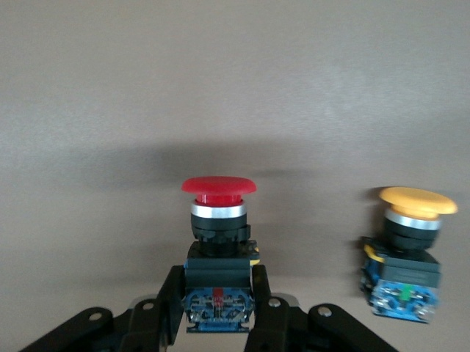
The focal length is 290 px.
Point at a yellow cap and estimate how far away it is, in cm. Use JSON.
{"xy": [415, 203], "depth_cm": 15.8}
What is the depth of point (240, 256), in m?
0.142
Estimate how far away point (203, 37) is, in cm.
18.5
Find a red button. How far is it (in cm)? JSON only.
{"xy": [214, 191], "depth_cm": 13.6}
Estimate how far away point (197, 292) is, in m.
0.140
